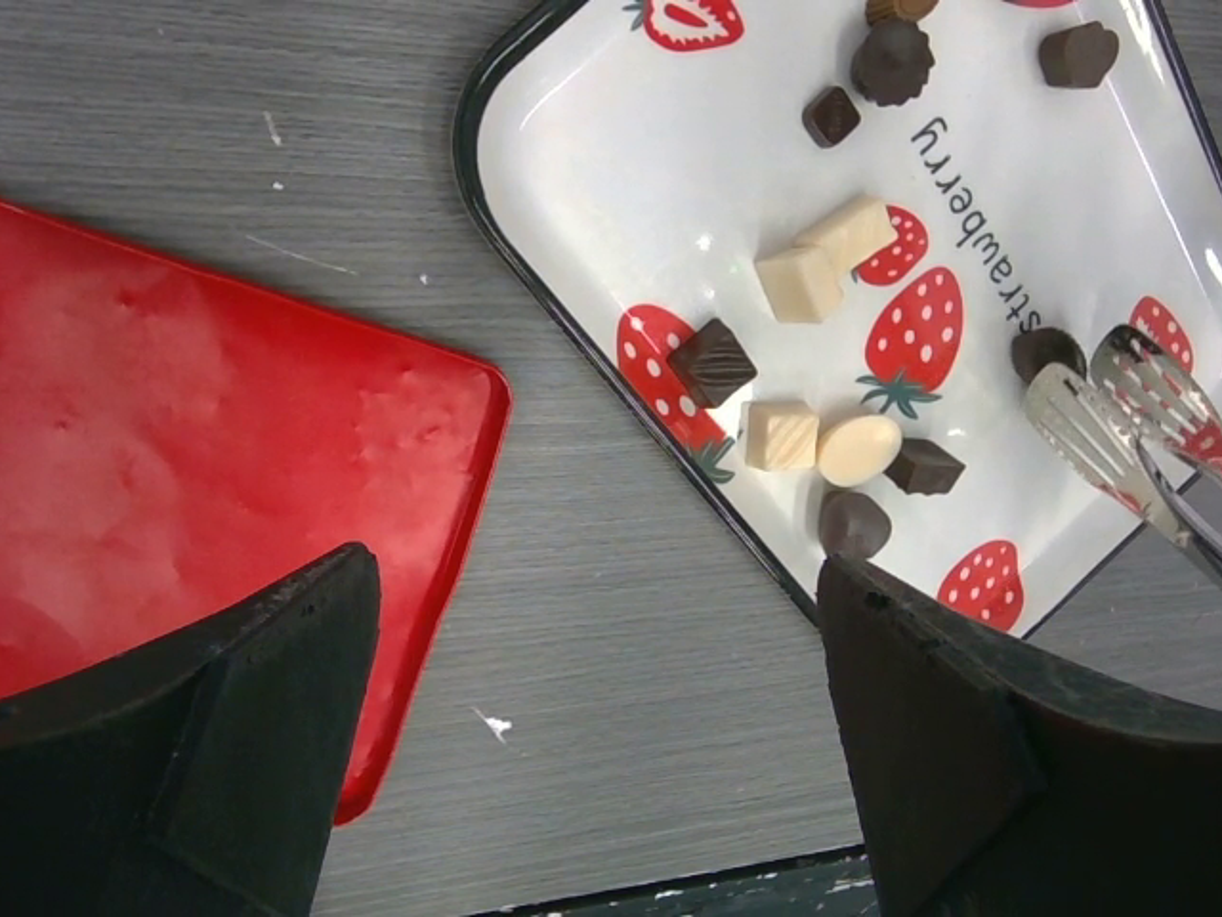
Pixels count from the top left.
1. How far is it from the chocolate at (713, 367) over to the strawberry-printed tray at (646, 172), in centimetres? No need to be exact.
It's about 8 centimetres.
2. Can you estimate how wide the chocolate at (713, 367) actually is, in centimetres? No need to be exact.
It measures about 3 centimetres.
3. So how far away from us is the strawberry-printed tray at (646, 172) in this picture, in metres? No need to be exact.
It's about 0.30 metres away.
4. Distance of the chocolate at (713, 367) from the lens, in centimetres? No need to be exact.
32 centimetres from the camera.
